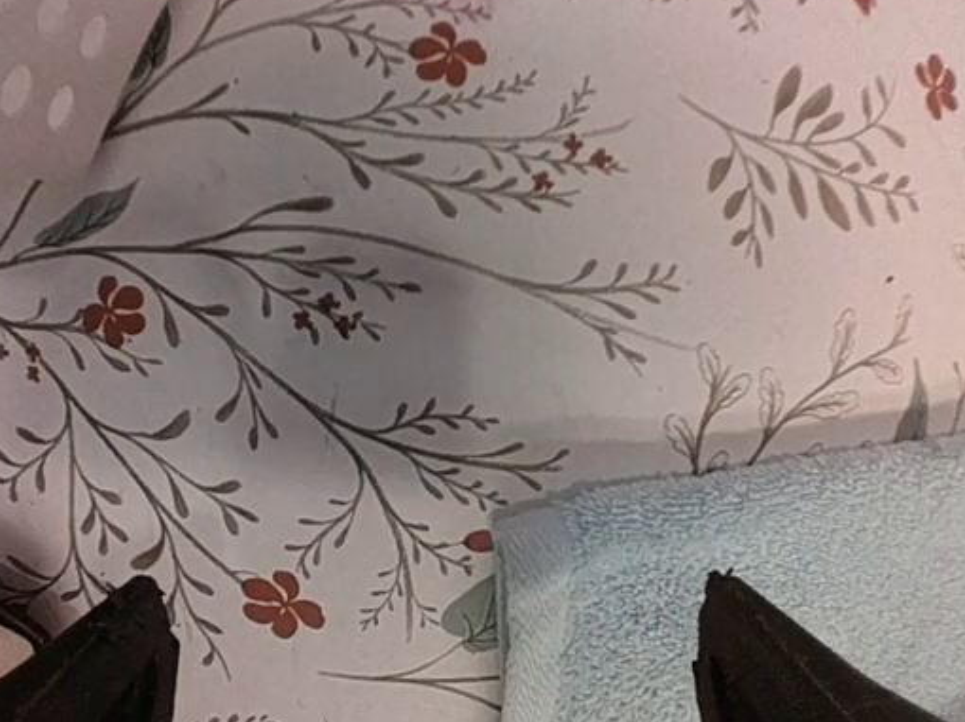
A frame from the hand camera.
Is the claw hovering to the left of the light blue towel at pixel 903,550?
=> Yes
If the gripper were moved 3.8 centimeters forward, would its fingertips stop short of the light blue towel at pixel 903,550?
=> No
